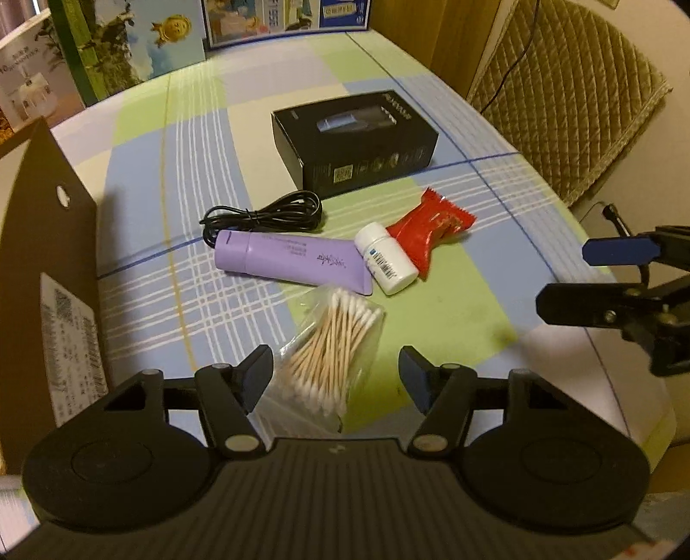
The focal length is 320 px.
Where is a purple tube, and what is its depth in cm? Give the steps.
Location: (302, 259)
Opposite edges: (215, 243), (367, 269)
Span in pixels = √((367 - 215)² + (269 - 243)²) = 154 px
Actual span ≈ 10.6 cm
Depth = focal length × actual span / span in pixels = 320 × 10.6 / 154 = 22.0 cm
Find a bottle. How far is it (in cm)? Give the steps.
Location: (389, 263)
Opposite edges: (368, 268), (400, 246)
Span in pixels = √((400 - 368)² + (268 - 246)²) = 39 px
Actual span ≈ 2.7 cm
Depth = focal length × actual span / span in pixels = 320 × 2.7 / 39 = 22.2 cm
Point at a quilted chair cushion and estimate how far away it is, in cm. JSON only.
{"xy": [583, 90], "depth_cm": 45.5}
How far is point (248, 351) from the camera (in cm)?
20.1
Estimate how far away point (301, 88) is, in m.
0.344
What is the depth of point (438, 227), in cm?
22.2
